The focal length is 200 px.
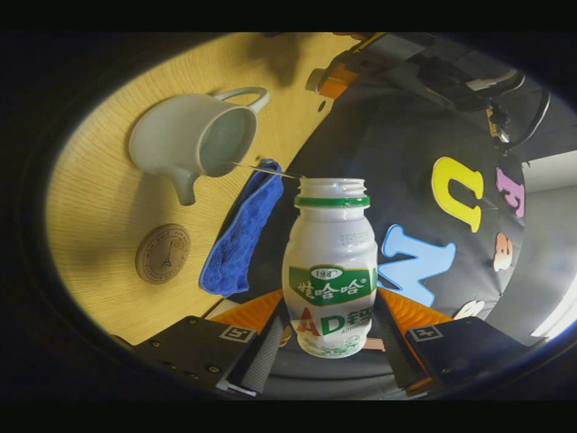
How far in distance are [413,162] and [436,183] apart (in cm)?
11.7

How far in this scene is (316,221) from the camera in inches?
3.92

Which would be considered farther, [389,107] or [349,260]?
[389,107]

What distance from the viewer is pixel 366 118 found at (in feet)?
1.963

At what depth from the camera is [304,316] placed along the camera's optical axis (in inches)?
4.09

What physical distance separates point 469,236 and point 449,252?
16.1cm

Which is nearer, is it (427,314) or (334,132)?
(427,314)

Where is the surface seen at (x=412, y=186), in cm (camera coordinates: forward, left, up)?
(58.9, -42.4, 13.3)

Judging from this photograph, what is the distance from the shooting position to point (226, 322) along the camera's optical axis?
92 millimetres

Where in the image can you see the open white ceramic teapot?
(193, 141)

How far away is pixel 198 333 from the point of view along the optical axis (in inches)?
2.74

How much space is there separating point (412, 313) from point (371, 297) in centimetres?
2.8

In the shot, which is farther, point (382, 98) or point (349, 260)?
point (382, 98)

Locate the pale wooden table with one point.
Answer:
(102,240)

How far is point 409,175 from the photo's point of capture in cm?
59.0

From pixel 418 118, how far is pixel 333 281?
32.35 inches

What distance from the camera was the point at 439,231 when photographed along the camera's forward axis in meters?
0.562

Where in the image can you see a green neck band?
(332, 202)

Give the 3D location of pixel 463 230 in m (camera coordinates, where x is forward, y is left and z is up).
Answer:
(0.536, -0.662, -0.040)

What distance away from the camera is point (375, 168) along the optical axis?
61.3 cm
